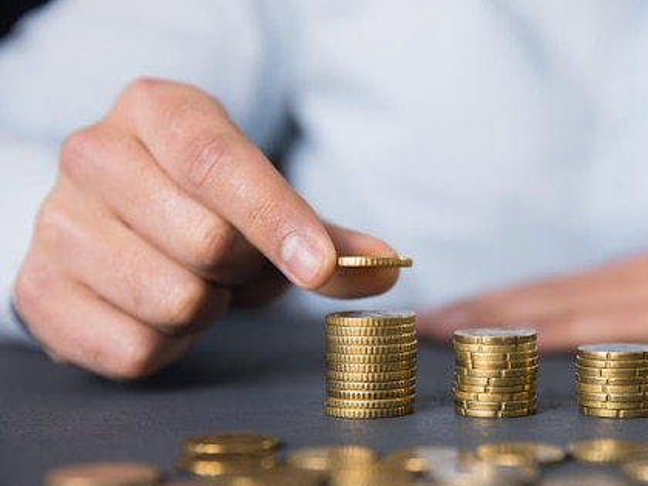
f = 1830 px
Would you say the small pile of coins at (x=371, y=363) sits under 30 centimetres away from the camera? No
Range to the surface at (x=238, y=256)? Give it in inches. 19.8 inches
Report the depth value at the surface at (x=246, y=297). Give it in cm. 55.4 centimetres
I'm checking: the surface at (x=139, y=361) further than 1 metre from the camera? No
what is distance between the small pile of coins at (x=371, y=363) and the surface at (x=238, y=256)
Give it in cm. 5.7 centimetres
